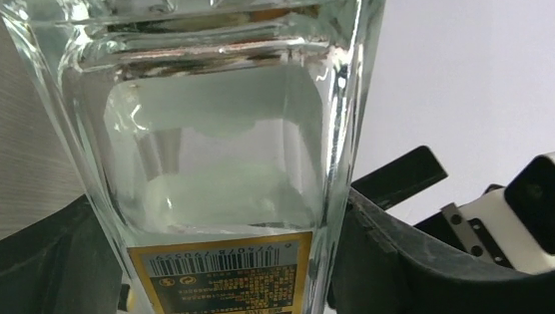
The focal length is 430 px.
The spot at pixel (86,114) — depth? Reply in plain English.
It's 7.9 centimeters away.
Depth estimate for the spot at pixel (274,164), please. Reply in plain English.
About 9.4 centimeters from the camera.
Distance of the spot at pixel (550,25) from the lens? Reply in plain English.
74.1 centimeters or so.
